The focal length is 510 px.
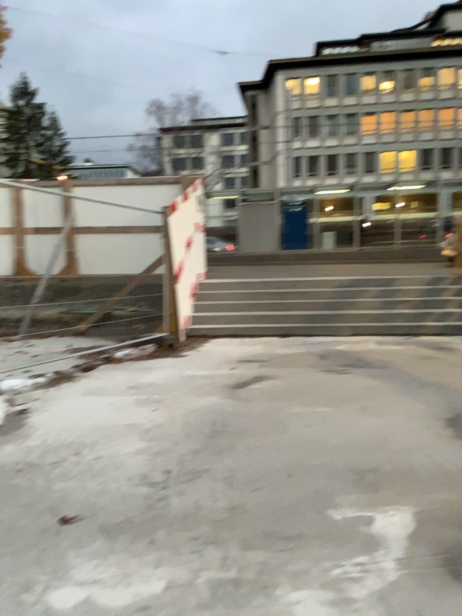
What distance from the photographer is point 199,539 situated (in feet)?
8.28

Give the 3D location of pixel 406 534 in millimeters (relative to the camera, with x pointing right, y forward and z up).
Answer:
(864, 2502, -1140)

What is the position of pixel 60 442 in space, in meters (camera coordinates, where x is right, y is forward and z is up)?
(-1.25, 3.75, -1.04)

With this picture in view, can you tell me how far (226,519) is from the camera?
2.69 meters

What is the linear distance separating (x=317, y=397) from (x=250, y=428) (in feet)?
2.97

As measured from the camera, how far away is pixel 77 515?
278 centimetres

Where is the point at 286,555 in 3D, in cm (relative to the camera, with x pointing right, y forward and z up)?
(26, 237, -118)

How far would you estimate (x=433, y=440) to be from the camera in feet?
11.7

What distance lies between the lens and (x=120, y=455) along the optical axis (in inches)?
138

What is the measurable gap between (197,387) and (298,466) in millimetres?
1884

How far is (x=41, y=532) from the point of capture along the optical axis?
2.63 m

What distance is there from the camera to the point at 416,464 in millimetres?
3232

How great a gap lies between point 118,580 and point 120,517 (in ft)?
1.70

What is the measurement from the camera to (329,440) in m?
3.64

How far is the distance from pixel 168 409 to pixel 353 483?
1858 millimetres

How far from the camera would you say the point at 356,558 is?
234cm
